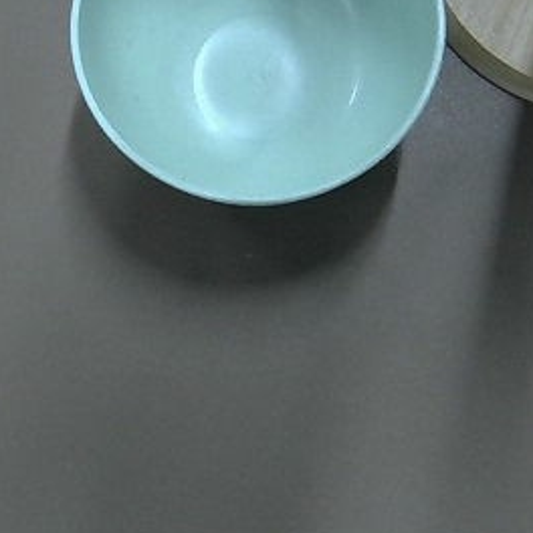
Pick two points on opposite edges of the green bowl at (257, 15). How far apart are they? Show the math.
Physical size ≈ 13.2 cm
Edge pixels: (71, 29), (443, 29)
Size in pixels = 443 − 71 = 372 px
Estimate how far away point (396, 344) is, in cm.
36.4
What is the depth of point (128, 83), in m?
0.356
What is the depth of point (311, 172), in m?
0.347
